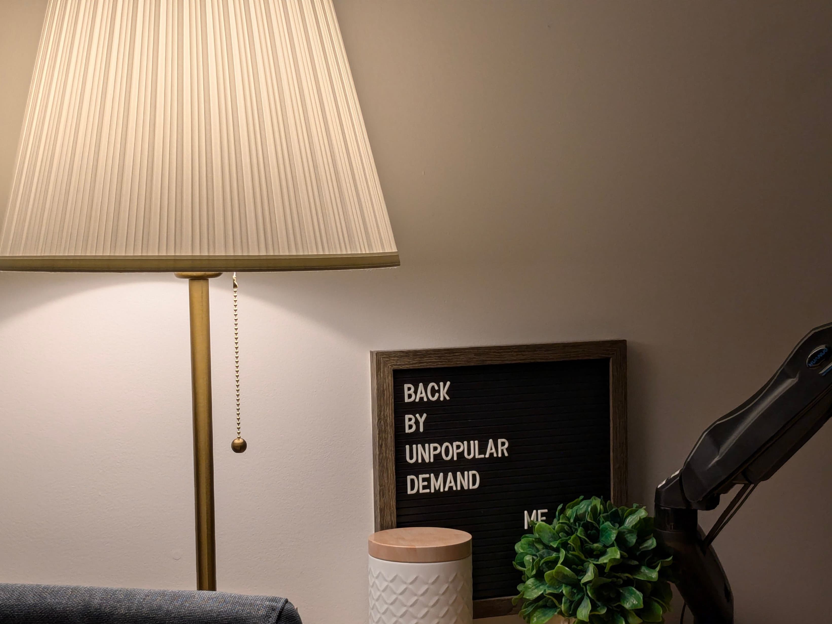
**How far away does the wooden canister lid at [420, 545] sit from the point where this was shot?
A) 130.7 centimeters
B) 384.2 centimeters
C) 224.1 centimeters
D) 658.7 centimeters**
A

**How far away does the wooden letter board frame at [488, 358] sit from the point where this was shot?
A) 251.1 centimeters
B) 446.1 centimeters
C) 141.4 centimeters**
C

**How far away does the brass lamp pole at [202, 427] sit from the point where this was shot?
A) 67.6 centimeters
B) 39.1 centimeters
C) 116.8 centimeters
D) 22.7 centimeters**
C

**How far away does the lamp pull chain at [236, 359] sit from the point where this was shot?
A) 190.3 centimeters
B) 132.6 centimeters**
B

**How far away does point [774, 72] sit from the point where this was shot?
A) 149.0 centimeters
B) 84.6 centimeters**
A

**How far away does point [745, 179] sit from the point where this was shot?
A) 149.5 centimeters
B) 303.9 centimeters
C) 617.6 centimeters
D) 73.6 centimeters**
A

